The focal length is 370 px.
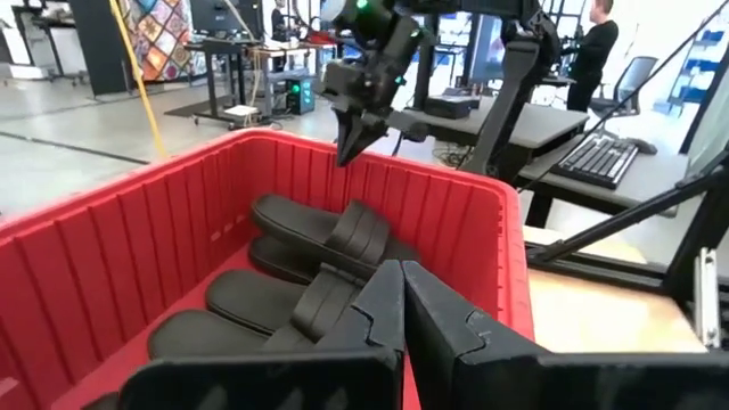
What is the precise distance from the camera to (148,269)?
445 mm

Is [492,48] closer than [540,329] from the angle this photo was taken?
No

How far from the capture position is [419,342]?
3.35 inches

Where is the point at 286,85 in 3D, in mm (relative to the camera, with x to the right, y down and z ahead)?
(-1022, -1552, 4655)

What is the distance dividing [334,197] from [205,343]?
10.37 inches

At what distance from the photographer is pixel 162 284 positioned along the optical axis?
1.553 feet

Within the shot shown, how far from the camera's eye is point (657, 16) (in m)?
4.249

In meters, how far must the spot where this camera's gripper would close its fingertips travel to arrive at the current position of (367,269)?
0.398

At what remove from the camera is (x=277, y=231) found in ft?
1.738

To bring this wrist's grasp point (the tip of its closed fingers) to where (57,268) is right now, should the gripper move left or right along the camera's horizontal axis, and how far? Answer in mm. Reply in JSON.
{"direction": "left", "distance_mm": 295}

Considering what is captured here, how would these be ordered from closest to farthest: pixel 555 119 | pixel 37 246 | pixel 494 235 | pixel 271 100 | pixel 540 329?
pixel 37 246
pixel 494 235
pixel 540 329
pixel 555 119
pixel 271 100

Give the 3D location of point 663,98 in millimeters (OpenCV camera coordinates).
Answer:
(3843, -1429, 4730)

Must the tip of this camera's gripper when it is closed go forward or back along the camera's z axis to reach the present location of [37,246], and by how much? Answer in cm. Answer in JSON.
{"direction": "forward", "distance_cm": 20.5}

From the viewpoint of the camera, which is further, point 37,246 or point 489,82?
point 489,82

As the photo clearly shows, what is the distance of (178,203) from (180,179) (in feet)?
0.102

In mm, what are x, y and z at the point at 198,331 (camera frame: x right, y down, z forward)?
(-205, 150, 446)

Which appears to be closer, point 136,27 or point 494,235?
point 494,235

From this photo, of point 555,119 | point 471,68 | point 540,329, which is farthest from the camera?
point 555,119

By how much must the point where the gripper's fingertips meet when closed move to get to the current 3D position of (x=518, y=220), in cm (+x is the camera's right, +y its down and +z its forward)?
(16.1, -0.6, 30.5)

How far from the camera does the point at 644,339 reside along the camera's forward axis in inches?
21.52

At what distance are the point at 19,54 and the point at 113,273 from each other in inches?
254.15

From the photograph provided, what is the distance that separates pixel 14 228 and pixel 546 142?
108.8cm

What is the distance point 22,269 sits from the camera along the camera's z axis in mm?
308

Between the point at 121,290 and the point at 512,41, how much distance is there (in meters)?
0.667

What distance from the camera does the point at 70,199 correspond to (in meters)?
0.338

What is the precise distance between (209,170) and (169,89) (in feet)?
18.343

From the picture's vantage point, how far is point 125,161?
9.774 feet
